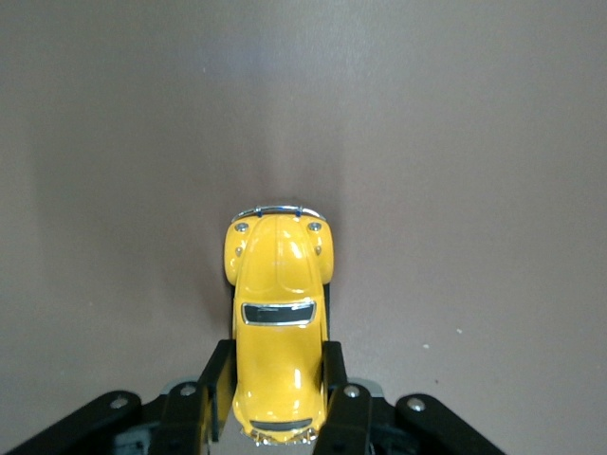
How far off is the spot at pixel (376, 91) from whoever took this picture? Tell me briefly.
Answer: Roughly 169 millimetres from the viewpoint.
What's the distance from my viewpoint to the spot at pixel (57, 217)? Answer in a sentence.
Answer: The spot at pixel (57, 217) sits about 163 millimetres away.
Estimate the camera's range to the spot at pixel (420, 154). Tell me briefly.
Answer: 175 millimetres, roughly.
